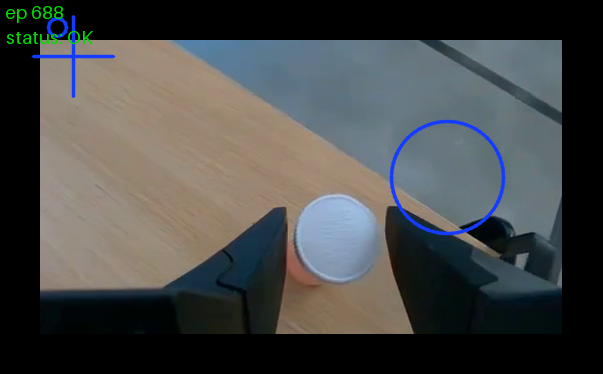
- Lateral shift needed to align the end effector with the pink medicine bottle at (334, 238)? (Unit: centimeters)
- It's 0.3 cm to the left.
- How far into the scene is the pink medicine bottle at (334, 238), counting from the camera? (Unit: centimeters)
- 9.6 cm, roughly.
